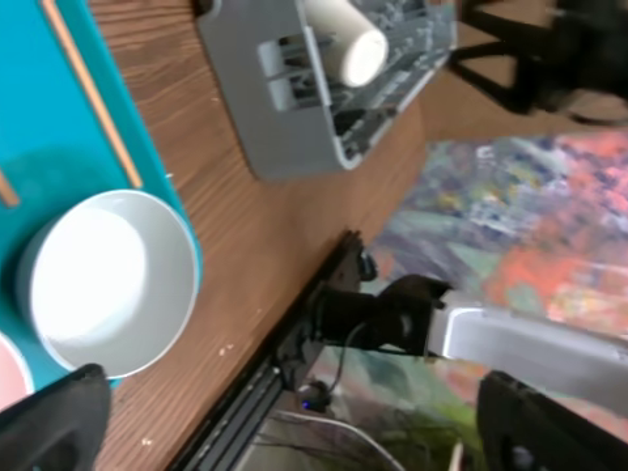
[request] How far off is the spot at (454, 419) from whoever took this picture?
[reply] 136.9 cm
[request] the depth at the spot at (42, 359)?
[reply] 26.8 cm
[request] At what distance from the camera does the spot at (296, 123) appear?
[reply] 39.2 cm
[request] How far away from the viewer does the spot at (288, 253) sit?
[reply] 50.7 cm
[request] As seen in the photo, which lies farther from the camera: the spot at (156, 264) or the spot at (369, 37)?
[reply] The spot at (369, 37)
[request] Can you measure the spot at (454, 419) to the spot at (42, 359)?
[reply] 136.3 cm
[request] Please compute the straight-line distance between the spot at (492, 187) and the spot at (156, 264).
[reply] 80.5 cm
